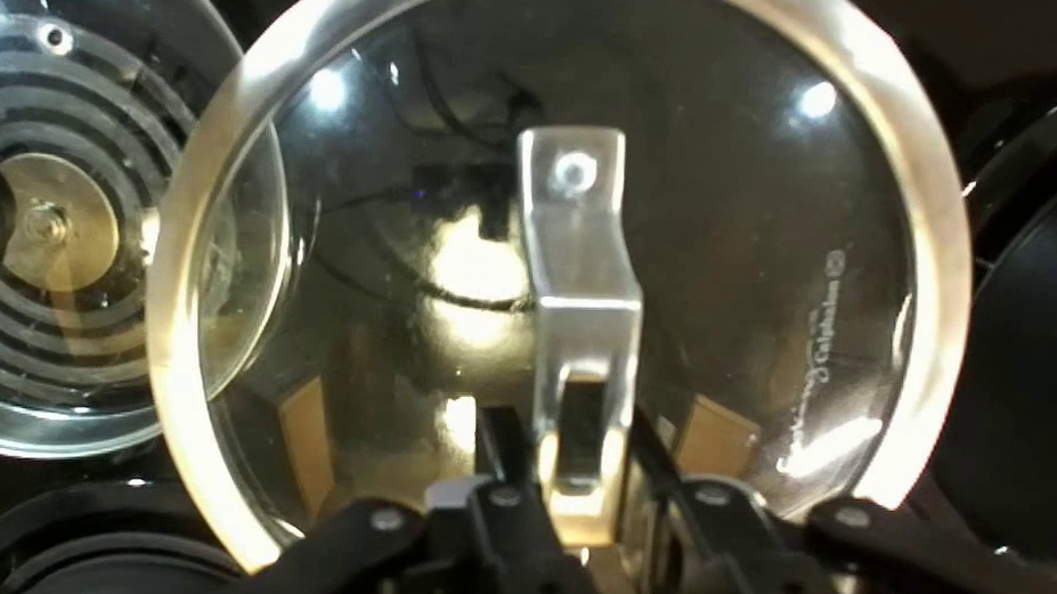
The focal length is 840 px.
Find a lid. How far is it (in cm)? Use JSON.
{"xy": [782, 213], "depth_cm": 18.9}
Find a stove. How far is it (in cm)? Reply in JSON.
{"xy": [1010, 39], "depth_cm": 29.3}
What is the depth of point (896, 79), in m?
0.17
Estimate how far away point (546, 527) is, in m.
0.12
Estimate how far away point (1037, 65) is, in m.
0.30
